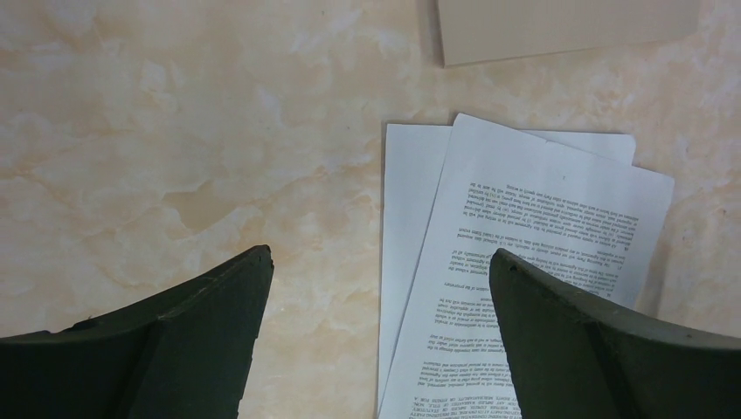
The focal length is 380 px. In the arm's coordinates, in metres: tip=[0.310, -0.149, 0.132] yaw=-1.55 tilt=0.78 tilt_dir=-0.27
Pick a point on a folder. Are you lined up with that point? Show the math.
Folder: pixel (568, 26)
Going straight down, the gripper lands at: (330, 217)
Error right in the image ≈ 0.178 m
Error up in the image ≈ 0.138 m
Image right, in the arm's axes = (cos(yaw), sin(yaw)) = (cos(-1.55), sin(-1.55)) = (0.021, -1.000)
Image up, in the arm's axes = (-sin(yaw), cos(yaw)) = (1.000, 0.021)
Move = error right · image right + error up · image up = 0.178 · (0.021, -1.000) + 0.138 · (1.000, 0.021) = (0.142, -0.175) m
Goal = tip + move = (0.310, -0.149) + (0.142, -0.175) = (0.452, -0.324) m
Length of the move = √(0.142² + (-0.175)²) = 0.225 m
Lined up (within 0.02 m)? 0.225 ≥ 0.02, so no
